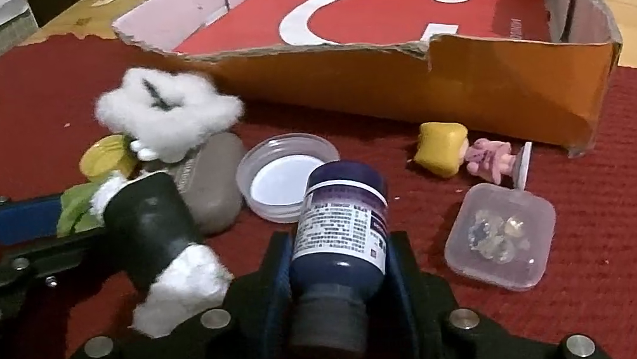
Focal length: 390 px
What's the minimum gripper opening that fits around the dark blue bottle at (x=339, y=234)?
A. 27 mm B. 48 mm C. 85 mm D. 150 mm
A
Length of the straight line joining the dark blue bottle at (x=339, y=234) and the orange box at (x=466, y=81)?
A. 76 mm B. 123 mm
A
